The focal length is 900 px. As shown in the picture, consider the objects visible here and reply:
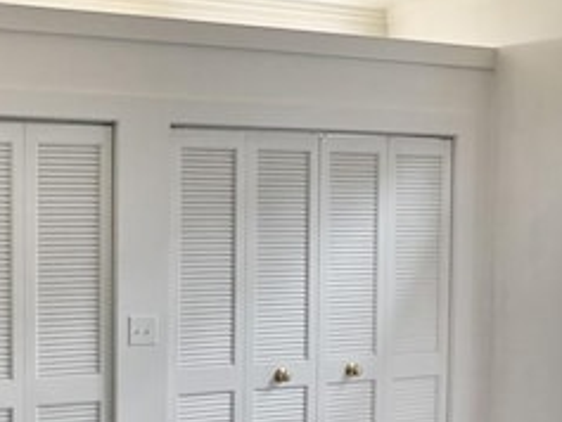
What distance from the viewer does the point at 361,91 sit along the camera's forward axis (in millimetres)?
4121

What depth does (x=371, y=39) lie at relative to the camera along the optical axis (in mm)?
4102

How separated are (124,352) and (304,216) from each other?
102cm

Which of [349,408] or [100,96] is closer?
[100,96]

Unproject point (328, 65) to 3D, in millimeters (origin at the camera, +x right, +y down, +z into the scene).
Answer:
(196, -637, 4047)

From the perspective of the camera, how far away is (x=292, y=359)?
3980mm

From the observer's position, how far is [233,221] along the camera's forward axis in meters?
3.83

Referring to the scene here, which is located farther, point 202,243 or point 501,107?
point 501,107

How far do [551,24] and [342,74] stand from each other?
93 centimetres

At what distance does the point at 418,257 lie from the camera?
430cm

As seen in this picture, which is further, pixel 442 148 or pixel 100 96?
pixel 442 148

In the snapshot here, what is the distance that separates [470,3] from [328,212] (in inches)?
52.9

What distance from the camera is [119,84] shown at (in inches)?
139

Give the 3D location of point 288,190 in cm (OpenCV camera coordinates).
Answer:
(2, -9, 396)

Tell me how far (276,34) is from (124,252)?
115cm

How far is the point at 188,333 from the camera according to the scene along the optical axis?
12.2ft

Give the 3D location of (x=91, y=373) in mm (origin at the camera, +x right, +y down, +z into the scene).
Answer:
(-758, 650, 3503)

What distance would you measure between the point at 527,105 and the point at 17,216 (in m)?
2.37

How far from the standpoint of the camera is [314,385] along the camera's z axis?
159 inches

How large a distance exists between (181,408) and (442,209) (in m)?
1.57

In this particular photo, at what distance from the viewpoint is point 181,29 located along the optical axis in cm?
366
